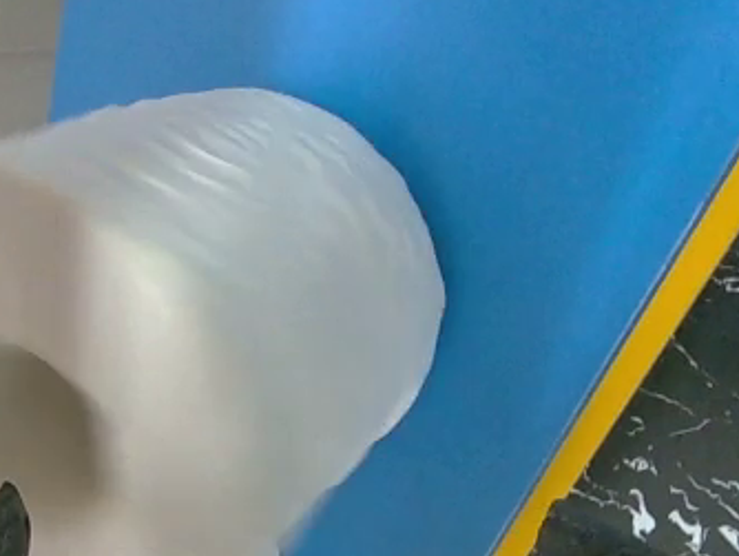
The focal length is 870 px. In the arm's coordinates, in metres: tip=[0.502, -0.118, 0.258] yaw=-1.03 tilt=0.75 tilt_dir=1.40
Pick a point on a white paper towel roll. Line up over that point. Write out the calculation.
White paper towel roll: at (158, 315)
Spot straight below the gripper: (503, 359)
Gap right in the picture ≈ -0.022 m
Gap up in the picture ≈ 0.033 m
Picture right, in the arm's axes = (cos(yaw), sin(yaw)) = (cos(-1.03), sin(-1.03)) = (0.515, -0.857)
Picture up, in the arm's axes = (-sin(yaw), cos(yaw)) = (0.857, 0.515)
Move = gap right × picture right + gap up × picture up = -0.022 × (0.515, -0.857) + 0.033 × (0.857, 0.515) = (0.017, 0.036) m
Goal = tip + move = (0.502, -0.118) + (0.017, 0.036) = (0.519, -0.082) m
Length of the move = √(0.017² + 0.036²) = 0.040 m
Lined up before moving (within 0.02 m)? 0.040 ≥ 0.02, so no
